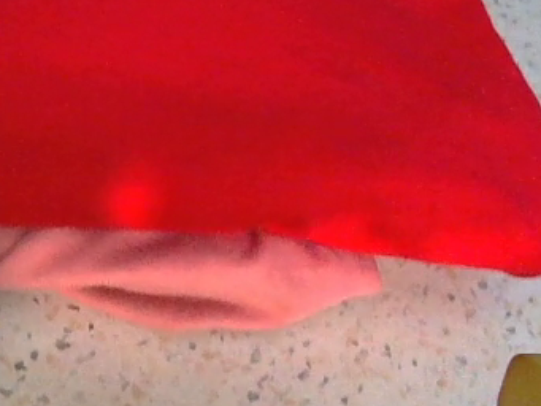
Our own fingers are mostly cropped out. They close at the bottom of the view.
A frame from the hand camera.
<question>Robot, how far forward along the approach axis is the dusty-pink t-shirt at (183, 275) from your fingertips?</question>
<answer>approximately 6.1 centimeters</answer>
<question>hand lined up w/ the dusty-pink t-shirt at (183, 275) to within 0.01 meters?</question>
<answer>no</answer>
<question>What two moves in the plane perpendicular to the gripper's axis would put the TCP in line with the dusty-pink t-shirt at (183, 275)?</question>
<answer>0.2 centimeters to the left, 2.5 centimeters down</answer>
